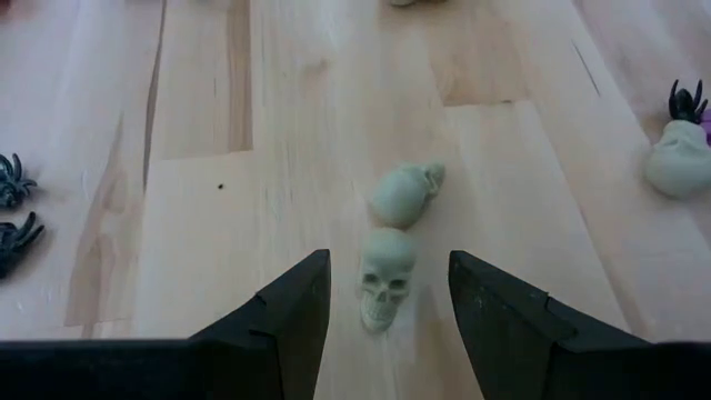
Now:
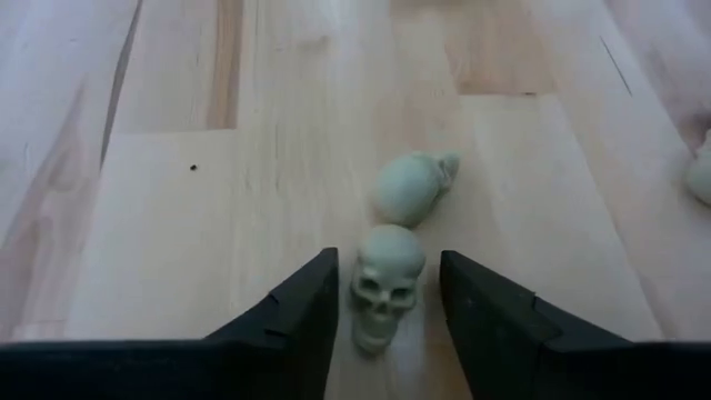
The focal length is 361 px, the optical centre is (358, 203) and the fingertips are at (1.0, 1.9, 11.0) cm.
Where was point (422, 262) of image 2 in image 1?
[414, 258]
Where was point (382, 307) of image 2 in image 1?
[382, 296]
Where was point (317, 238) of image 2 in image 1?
[327, 242]
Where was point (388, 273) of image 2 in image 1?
[385, 268]
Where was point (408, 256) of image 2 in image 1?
[401, 253]
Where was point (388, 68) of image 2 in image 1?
[381, 85]
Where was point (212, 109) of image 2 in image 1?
[232, 133]
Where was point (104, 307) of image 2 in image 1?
[160, 306]
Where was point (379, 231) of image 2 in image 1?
[377, 234]
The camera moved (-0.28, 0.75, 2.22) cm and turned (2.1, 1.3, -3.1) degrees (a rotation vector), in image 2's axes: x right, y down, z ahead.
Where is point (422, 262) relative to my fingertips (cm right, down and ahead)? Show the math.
In image 1: (414, 258)
Lens distortion: small
With the camera's turn undone = (414, 258) rotated by (-2.1, -1.3, 3.1) degrees = (403, 274)
Disparity in x = 403 - 422 = -19 px
Pixels from centre = 403 - 358 = 45 px
Depth = (focal length · move right - pixels from centre · move ahead) / disparity = (361 · (-0.28) - 45 · 2.22) / (-19) = (-101.08 - 99.9) / (-19) = -200.98 / (-19) = 10.6 cm
Right of the camera = (x - centre x) · depth / focal length = (422 - 358) · 10.6 / 361 = 1.9 cm
Down from the camera = (y - centre y) · depth / focal length = (262 - 203) · 10.6 / 361 = 1.7 cm
Offset = (right, down, depth) - fingertips = (1.9, 1.7, 10.6) - (1.0, 1.9, 11.0) = (0.9, -0.2, -0.4) cm
Is that point where the fingertips would close? yes
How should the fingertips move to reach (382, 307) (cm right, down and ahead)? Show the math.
In image 1: (382, 296)
Lens distortion: small, but the shift is too small to rely on once the turn is undone
Depth ≈ 9.8 cm
Right of the camera = (x - centre x) · depth / focal length = (382 - 358) · 9.8 / 361 = 0.7 cm
Down from the camera = (y - centre y) · depth / focal length = (307 - 203) · 9.8 / 361 = 2.8 cm
Offset = (right, down, depth) - fingertips = (0.7, 2.8, 9.8) - (1.0, 1.9, 11.0) = (-0.3, 0.9, -1.2) cm
Is that point where the fingertips would close? yes
